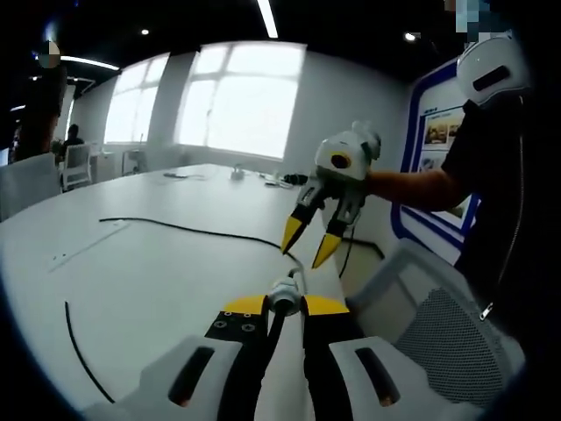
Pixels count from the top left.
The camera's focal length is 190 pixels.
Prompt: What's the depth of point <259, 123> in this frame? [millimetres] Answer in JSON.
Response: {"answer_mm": 2207}

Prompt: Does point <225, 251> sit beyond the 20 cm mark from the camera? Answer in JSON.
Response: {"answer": true}

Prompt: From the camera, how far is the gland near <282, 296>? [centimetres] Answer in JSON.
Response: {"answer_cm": 11.4}

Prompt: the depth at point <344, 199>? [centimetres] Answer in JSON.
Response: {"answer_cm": 24.7}

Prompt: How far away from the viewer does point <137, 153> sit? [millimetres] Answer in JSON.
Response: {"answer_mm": 2155}

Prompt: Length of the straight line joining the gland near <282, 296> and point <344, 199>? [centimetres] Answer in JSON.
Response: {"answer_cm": 17.4}

